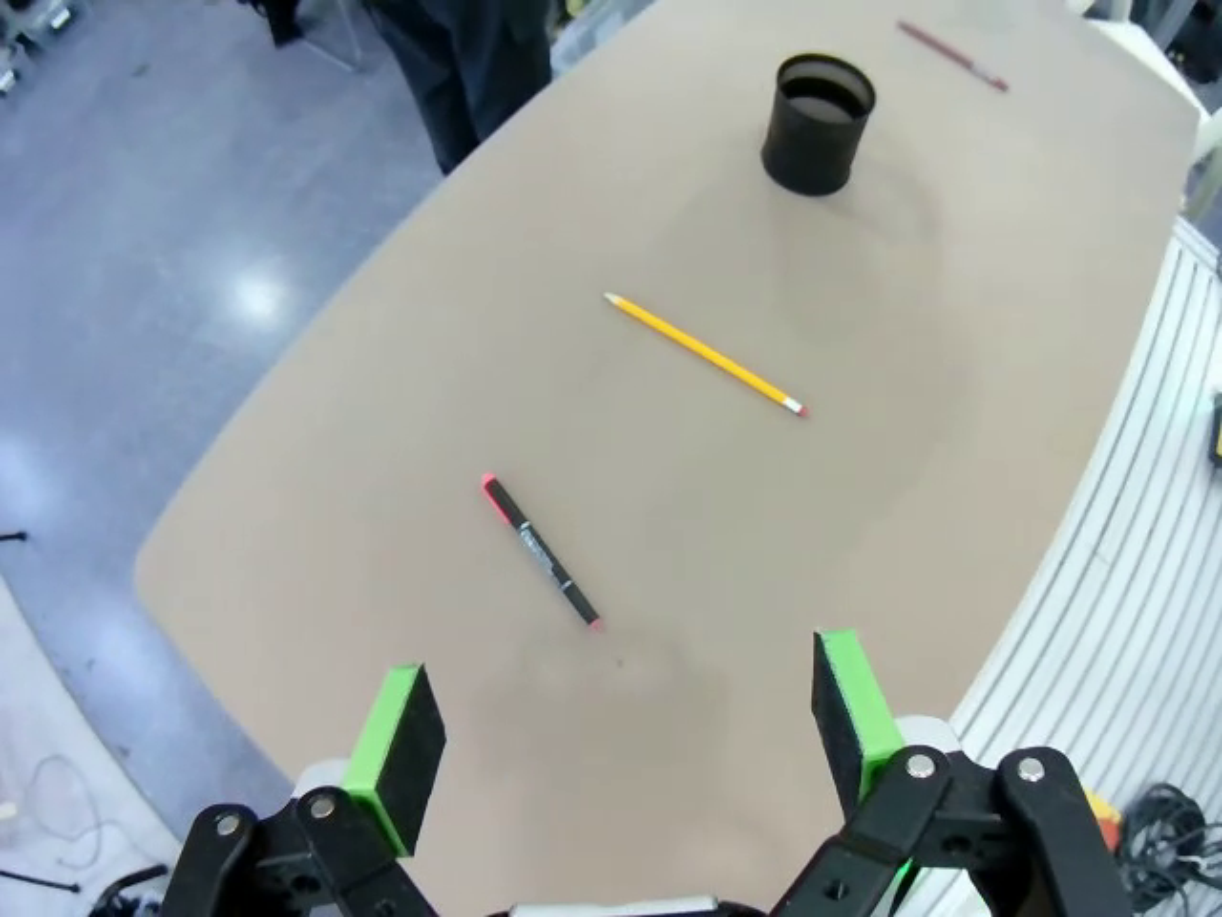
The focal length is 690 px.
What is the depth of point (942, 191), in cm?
55.3
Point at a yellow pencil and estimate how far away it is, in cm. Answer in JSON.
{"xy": [621, 304], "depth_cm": 53.7}
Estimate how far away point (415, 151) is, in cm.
172.2
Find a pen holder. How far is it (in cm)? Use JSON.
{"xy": [825, 96], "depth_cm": 51.1}
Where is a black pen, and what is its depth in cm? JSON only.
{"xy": [493, 488], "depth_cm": 50.2}
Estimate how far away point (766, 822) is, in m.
0.442
